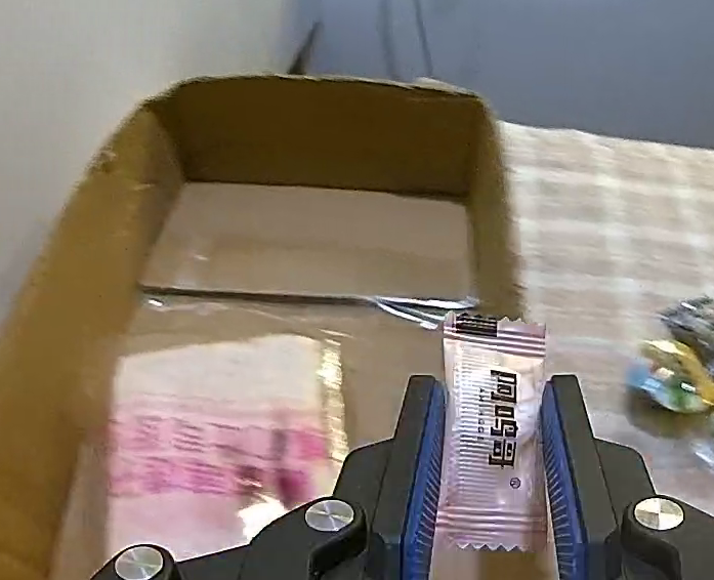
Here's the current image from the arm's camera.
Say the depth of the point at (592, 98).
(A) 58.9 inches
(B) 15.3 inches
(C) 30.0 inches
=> (C)
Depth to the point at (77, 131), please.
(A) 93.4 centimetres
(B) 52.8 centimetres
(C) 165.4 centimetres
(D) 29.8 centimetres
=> (D)
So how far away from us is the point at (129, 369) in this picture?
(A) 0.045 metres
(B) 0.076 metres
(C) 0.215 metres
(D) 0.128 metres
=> (C)
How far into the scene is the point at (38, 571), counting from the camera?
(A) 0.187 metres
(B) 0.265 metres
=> (A)
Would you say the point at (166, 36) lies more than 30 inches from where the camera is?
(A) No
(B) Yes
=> (A)
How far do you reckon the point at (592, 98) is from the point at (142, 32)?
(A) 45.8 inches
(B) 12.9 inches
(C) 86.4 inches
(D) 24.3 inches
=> (D)
